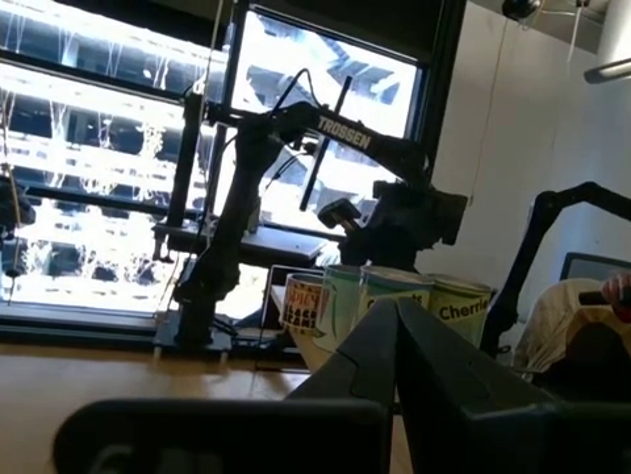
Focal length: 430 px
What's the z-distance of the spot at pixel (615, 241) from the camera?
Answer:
260.0 cm
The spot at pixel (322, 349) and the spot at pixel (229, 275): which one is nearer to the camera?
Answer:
the spot at pixel (322, 349)
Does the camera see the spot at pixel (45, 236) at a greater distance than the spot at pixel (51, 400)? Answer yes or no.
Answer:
yes
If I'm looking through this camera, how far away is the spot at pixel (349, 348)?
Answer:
7.5 cm
